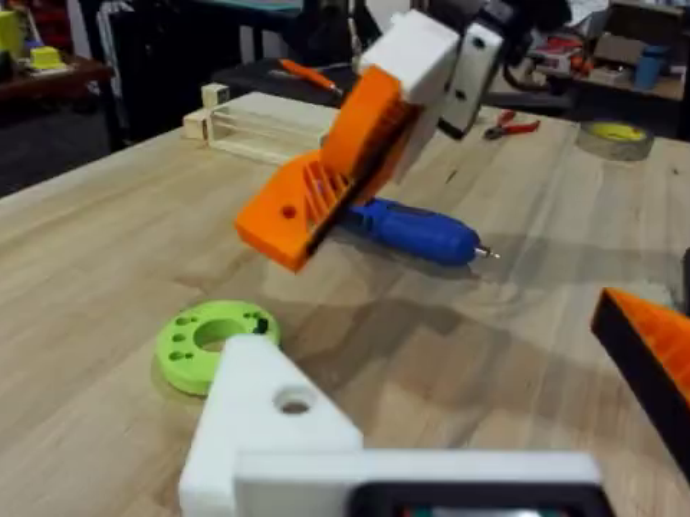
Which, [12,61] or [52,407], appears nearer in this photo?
[52,407]

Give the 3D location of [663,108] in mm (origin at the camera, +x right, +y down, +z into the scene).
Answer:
(1179, -556, 1910)

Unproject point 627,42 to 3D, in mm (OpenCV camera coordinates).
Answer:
(1130, -865, 2069)

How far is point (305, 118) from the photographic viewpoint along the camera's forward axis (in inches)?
28.12

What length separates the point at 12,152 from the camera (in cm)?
292.2

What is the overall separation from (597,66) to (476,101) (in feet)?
6.992

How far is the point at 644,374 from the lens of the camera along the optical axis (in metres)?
0.165

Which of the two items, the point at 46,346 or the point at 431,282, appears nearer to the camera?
the point at 46,346

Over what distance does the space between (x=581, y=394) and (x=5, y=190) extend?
2834mm

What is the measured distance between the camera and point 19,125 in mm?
3271

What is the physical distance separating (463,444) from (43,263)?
1.341 ft

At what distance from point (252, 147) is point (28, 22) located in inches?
49.44

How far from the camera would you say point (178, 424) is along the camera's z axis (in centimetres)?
34.6

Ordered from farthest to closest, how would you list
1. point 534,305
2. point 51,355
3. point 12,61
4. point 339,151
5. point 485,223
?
point 12,61 > point 485,223 > point 534,305 > point 51,355 > point 339,151

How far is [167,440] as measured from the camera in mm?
335

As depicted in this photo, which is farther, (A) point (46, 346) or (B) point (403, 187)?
(B) point (403, 187)

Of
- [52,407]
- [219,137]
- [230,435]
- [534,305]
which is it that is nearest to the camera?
[230,435]

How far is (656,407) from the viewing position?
0.161 metres

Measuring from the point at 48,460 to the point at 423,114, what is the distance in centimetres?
30.6

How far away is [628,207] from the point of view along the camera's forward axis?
62.9cm

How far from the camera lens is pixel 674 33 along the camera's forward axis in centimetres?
198.3

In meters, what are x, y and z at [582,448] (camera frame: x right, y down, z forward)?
(0.156, 0.124, 0.336)

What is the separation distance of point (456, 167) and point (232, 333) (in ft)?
1.420
